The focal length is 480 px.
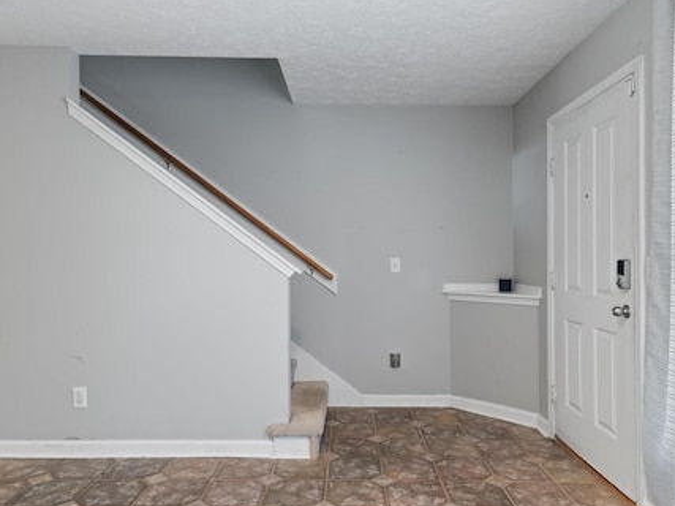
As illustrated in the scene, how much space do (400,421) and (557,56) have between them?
243 cm

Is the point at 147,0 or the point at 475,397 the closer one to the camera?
the point at 147,0

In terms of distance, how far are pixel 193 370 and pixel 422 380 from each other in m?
1.75

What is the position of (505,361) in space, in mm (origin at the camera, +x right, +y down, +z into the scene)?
(1145, 745, 3301)

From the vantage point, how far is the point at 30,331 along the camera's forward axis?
2.65 metres

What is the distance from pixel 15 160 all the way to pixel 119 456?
1.74m

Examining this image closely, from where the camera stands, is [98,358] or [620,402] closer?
[620,402]

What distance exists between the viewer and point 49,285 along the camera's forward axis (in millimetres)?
2659

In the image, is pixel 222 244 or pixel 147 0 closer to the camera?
pixel 147 0

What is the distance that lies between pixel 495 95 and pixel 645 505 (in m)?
2.57

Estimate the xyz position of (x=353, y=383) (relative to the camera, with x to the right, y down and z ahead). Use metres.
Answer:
(0.12, 0.99, 3.61)

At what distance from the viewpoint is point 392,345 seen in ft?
11.9

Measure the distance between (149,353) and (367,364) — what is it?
161cm

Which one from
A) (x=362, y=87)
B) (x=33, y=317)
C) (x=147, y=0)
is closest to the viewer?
(x=147, y=0)

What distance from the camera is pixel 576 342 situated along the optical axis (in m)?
2.67

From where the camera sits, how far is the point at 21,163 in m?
2.65

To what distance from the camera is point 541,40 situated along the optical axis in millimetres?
2567

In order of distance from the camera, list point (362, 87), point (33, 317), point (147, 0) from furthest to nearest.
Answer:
1. point (362, 87)
2. point (33, 317)
3. point (147, 0)

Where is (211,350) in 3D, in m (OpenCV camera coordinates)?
(-0.72, 0.55, 2.69)

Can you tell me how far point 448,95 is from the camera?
11.2ft

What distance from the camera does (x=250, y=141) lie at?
364 cm

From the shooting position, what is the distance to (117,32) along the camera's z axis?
2.51 meters

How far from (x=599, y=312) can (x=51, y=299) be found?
9.57 feet
